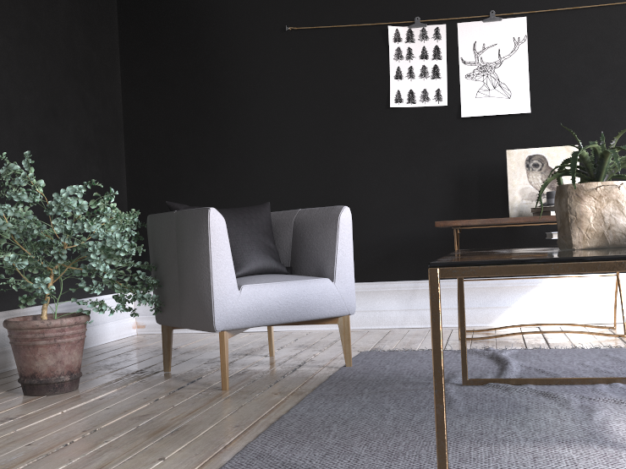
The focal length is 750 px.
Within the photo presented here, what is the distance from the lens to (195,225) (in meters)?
3.32

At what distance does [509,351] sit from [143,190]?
307cm

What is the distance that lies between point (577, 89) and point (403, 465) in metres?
3.65

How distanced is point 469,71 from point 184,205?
2.39 metres

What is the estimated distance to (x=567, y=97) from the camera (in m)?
4.95

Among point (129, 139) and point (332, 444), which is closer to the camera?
point (332, 444)

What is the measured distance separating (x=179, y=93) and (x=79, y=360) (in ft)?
8.80

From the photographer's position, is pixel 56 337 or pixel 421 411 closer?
pixel 421 411

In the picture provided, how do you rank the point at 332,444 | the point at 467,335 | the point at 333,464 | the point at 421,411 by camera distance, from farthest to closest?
the point at 467,335
the point at 421,411
the point at 332,444
the point at 333,464

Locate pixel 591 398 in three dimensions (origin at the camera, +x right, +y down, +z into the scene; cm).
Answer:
(100, 59, 266)

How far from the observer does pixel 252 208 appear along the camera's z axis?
3881 mm

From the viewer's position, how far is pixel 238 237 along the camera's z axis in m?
3.65

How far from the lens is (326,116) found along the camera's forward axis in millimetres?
5332

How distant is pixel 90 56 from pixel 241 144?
120 cm

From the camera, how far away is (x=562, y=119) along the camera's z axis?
496cm

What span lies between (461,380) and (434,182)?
2240 mm

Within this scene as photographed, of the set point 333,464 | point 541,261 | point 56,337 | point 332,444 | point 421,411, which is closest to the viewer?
point 541,261

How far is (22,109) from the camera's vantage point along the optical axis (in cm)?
448

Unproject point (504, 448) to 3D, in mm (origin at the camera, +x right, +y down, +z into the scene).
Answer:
(550, 615, 2124)

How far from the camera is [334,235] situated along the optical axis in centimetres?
365

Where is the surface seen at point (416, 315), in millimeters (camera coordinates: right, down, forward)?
(716, 561, 5147)

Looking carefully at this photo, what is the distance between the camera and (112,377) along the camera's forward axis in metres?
3.75

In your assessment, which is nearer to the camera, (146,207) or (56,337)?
(56,337)
